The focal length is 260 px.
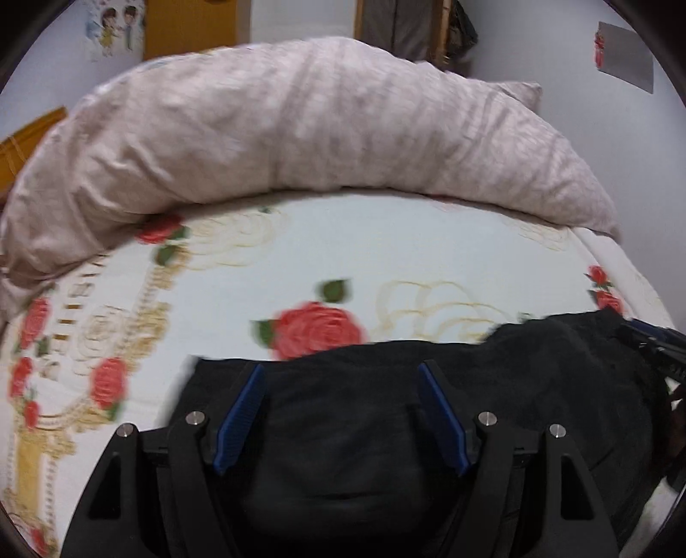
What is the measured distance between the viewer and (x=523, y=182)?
1.289 feet

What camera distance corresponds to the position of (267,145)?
0.351 metres

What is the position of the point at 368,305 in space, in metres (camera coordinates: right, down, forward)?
(0.031, 0.011, 0.278)

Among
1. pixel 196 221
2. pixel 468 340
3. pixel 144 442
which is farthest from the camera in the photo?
pixel 196 221

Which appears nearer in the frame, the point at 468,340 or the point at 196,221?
the point at 468,340

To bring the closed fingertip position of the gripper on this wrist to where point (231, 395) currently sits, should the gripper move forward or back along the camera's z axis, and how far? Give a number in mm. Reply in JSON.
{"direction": "back", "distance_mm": 38}

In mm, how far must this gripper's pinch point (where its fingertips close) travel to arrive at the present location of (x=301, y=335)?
125

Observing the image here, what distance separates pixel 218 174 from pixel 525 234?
558 millimetres

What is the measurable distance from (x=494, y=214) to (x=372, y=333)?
1.303 ft

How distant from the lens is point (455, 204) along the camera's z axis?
1.522 feet

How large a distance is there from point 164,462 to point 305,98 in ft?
1.551

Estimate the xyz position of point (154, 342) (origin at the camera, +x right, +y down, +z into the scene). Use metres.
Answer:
(-0.199, 0.052, 0.229)

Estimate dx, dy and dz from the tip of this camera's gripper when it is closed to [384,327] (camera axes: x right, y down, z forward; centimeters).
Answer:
(4.6, -0.2, 12.9)

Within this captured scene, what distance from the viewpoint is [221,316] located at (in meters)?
0.260

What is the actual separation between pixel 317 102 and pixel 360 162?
5.16 inches

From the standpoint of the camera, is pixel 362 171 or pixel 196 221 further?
pixel 362 171

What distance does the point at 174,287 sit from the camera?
282 mm

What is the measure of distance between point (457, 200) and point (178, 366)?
21.35 inches

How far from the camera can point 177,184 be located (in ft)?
1.100

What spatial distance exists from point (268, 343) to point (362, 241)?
0.192 meters

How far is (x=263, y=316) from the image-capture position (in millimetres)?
262

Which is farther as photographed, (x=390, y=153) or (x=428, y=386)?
(x=390, y=153)

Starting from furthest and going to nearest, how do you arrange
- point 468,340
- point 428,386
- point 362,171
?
point 362,171 → point 468,340 → point 428,386

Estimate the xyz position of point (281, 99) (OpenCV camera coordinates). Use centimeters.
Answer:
(-9.0, -30.6, 32.5)

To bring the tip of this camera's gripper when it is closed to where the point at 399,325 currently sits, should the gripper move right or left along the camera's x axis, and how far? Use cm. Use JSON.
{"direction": "right", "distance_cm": 6.1}

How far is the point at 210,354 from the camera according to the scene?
22.8 cm

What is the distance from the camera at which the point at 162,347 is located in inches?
8.92
